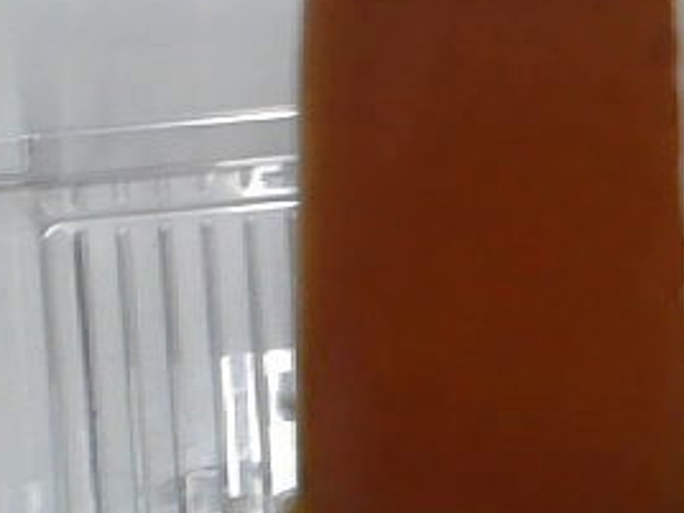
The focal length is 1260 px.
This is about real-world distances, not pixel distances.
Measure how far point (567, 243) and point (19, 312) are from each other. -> approx 293 millimeters
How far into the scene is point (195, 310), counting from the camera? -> I'd say 332 millimeters.
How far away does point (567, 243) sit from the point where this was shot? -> 58 millimeters or so.
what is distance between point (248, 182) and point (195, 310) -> About 36 millimeters apart.
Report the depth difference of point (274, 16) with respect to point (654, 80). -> Point (274, 16) sits 271 millimeters further back.
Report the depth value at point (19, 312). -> The depth is 336 millimeters.
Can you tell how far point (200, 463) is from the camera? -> Point (200, 463) sits about 332 millimeters away.
